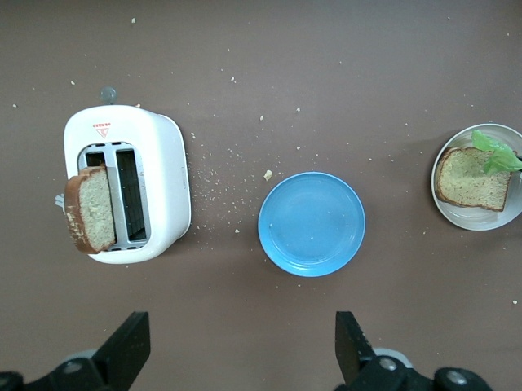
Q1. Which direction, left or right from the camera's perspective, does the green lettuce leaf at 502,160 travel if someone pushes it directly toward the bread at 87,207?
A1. Left.

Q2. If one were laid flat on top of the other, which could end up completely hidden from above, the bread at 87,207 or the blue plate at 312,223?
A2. The bread.

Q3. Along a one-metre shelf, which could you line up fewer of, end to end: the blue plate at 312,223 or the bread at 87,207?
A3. The blue plate.

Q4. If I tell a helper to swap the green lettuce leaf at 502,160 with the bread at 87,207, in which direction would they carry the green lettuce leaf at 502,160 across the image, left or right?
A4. Left.

